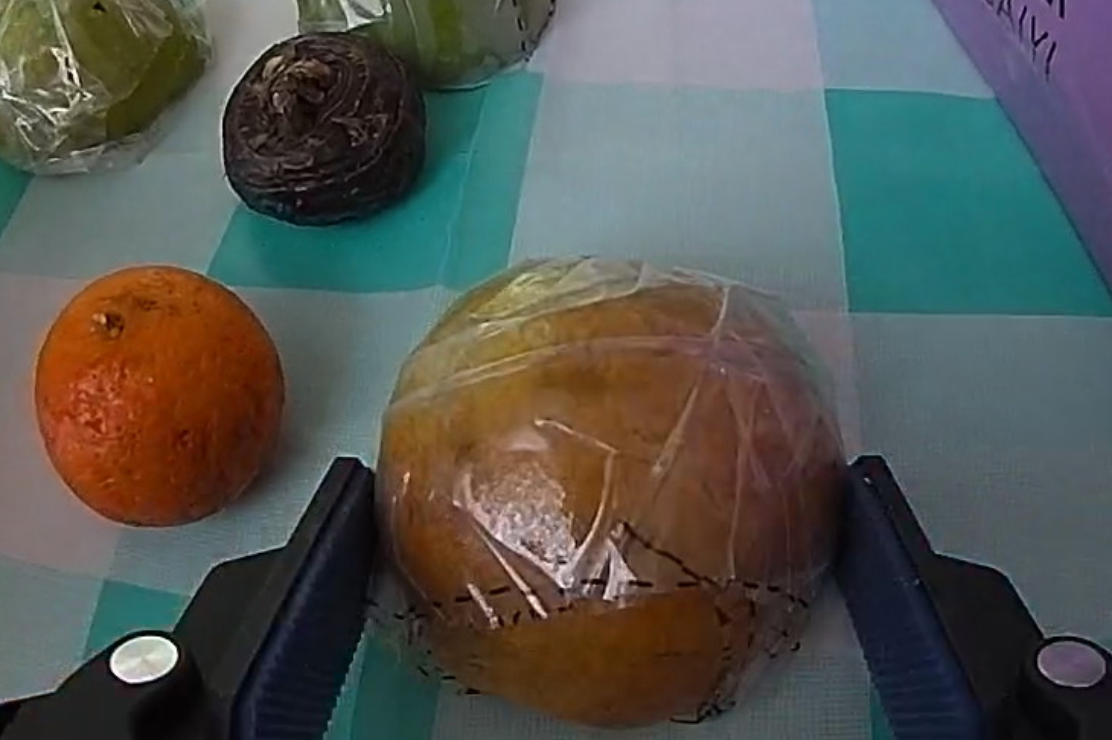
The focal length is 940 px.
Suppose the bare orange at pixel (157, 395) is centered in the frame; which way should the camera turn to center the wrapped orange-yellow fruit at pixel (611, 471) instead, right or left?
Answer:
right
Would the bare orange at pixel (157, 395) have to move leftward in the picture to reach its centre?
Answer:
no
